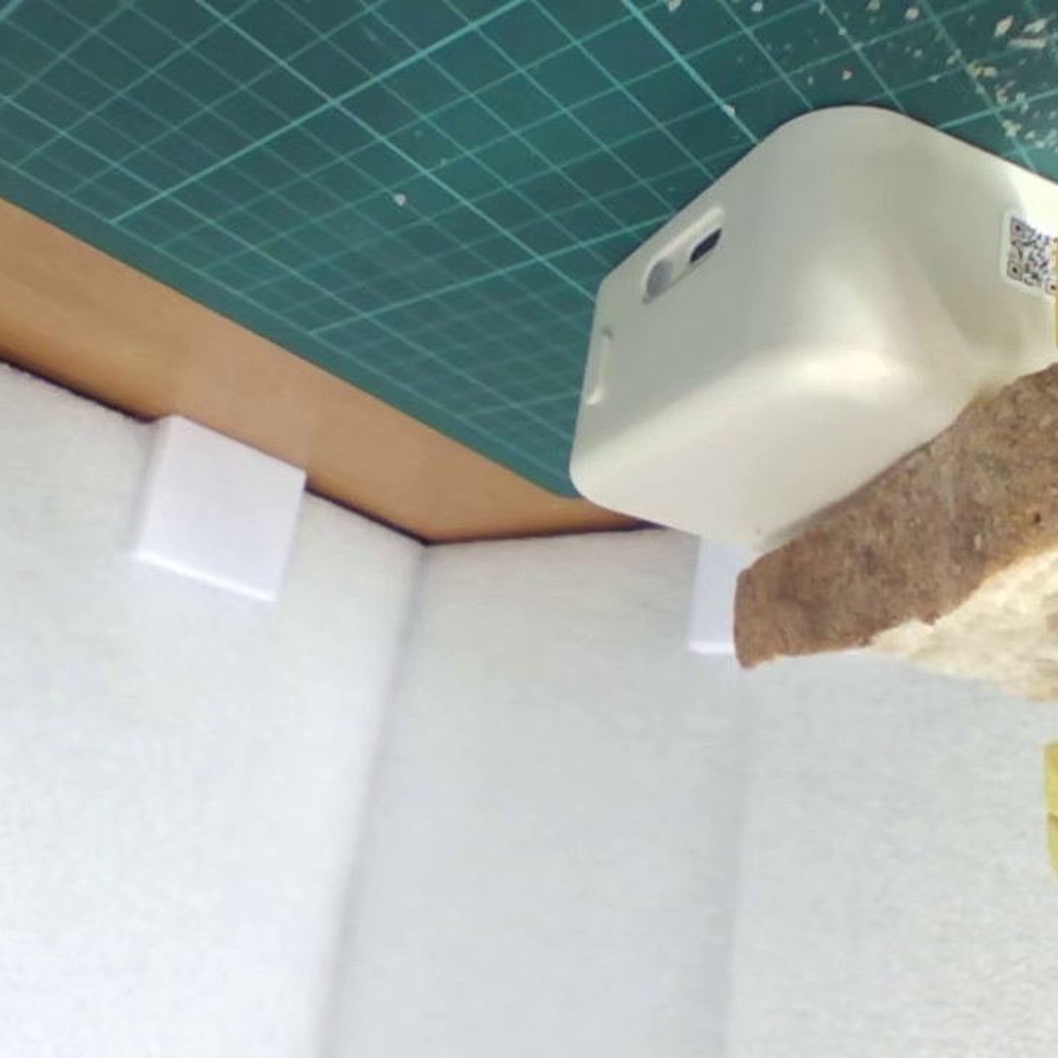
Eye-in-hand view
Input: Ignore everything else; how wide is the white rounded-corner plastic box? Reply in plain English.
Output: Looks like 76 millimetres.
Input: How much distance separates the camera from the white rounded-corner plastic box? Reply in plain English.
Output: Estimated at 213 millimetres.
